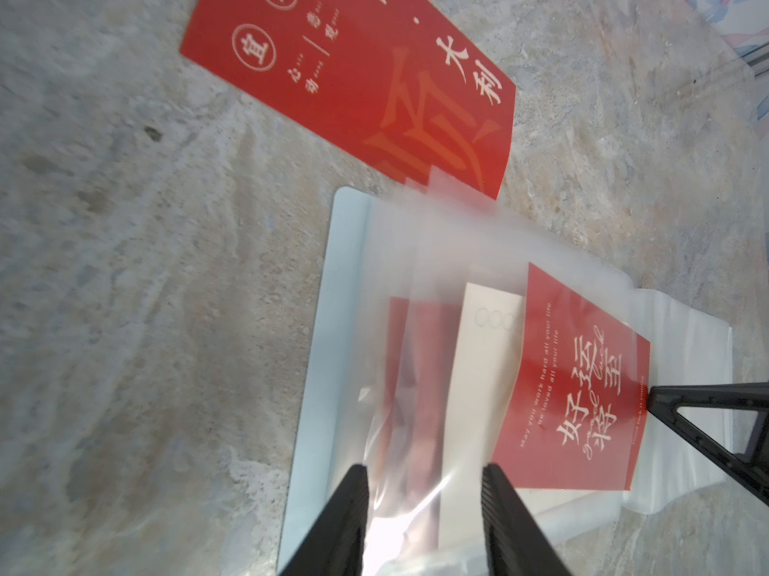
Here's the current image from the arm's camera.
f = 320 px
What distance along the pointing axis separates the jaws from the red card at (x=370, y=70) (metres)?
Something like 0.104 metres.
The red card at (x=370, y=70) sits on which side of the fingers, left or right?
Left, judging by the image.
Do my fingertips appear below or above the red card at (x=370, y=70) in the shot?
The fingertips appear below the red card at (x=370, y=70) in the shot.
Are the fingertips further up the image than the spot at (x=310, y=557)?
Yes.
